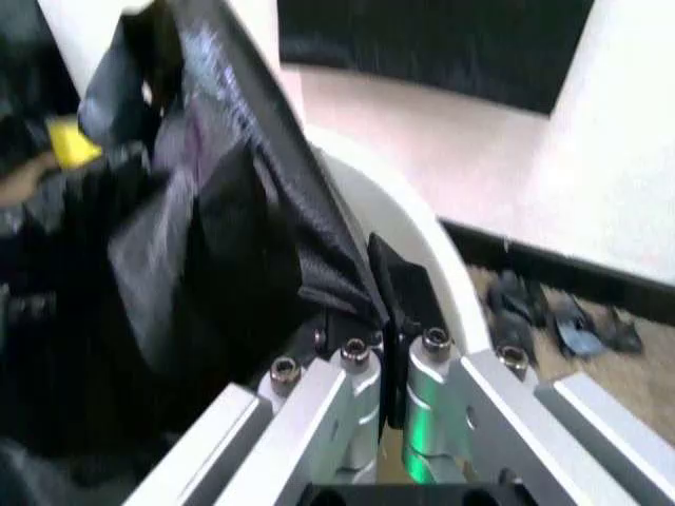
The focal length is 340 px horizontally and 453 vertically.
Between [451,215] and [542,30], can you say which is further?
[451,215]

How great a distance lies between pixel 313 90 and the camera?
48.2cm

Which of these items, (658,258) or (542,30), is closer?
(542,30)

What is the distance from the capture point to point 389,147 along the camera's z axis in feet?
1.608

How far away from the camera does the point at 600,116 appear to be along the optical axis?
385mm

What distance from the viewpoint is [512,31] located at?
1.080 ft

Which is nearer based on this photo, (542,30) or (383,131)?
(542,30)

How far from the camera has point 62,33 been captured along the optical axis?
1.888 feet

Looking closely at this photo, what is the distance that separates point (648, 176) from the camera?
40.2cm

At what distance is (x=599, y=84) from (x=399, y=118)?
0.729 ft

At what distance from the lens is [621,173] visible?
16.10 inches

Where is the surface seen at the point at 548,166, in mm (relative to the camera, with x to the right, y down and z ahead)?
(273, -84, 432)

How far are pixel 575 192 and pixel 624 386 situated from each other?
0.199m

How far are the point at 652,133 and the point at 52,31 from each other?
2.878ft

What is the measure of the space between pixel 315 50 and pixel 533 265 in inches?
15.10

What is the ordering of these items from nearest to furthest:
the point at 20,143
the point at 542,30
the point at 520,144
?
the point at 542,30
the point at 520,144
the point at 20,143

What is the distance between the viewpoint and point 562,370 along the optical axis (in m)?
0.450

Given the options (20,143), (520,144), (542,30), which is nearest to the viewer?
(542,30)

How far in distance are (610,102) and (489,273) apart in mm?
224

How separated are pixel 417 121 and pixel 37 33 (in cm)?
62.6

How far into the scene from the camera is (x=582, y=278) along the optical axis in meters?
0.489

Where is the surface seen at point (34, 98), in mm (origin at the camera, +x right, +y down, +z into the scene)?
(-508, -197, 576)

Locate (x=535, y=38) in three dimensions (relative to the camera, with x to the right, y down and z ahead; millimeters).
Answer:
(192, -154, 325)
